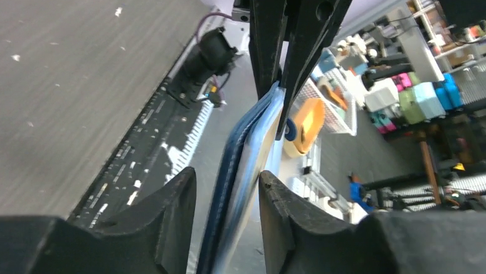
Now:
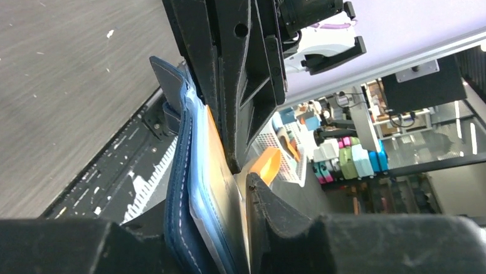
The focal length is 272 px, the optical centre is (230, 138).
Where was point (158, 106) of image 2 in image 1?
[180, 76]
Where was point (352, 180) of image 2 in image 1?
[419, 124]
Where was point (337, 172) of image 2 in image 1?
[399, 118]
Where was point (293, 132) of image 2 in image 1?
[336, 80]
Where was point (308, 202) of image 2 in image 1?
[370, 155]
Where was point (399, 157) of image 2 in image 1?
[476, 88]
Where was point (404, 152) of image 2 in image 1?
[482, 81]
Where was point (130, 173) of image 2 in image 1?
[163, 144]
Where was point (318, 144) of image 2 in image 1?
[369, 88]
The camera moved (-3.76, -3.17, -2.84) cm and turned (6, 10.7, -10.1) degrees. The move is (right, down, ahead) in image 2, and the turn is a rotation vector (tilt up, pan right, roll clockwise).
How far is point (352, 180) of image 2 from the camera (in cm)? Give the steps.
Match in image 1: (419, 124)
Lens distortion: small
With the camera's turn undone = (419, 124) rotated by (-6, -10.7, 10.1) degrees = (350, 178)
Parallax in x = 350 - 352 = -2 px, too small to triangulate
Depth ≈ 476.5 cm
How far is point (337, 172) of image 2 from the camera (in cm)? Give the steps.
Match in image 1: (399, 118)
Lens distortion: small
With the camera's turn undone = (399, 118) rotated by (-6, -10.7, 10.1) degrees = (334, 170)
Parallax in x = 334 - 337 = -3 px, too small to triangulate
Depth ≈ 472.7 cm
